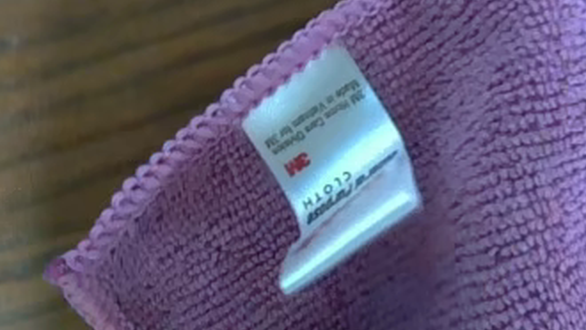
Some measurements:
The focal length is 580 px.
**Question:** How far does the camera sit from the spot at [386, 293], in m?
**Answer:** 0.089 m.

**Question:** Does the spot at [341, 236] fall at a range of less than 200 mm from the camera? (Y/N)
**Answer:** Y.

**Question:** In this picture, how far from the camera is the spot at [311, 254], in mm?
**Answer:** 88 mm.

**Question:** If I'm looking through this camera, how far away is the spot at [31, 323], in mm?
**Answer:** 95 mm.

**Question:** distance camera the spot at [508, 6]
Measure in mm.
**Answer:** 86 mm.

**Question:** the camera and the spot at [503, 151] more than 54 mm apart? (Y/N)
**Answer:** Y.

